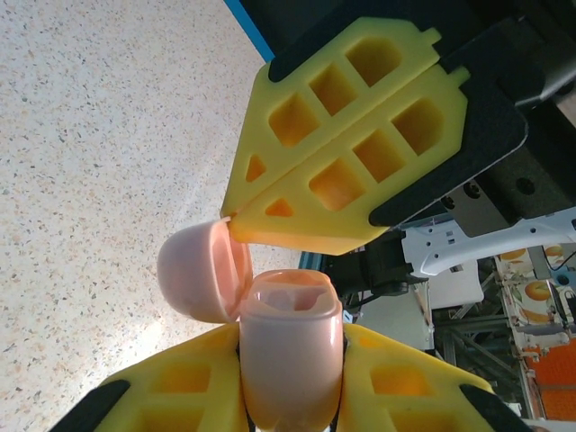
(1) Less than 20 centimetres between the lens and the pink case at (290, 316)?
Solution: Yes
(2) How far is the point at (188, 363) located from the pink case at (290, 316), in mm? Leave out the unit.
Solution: 24
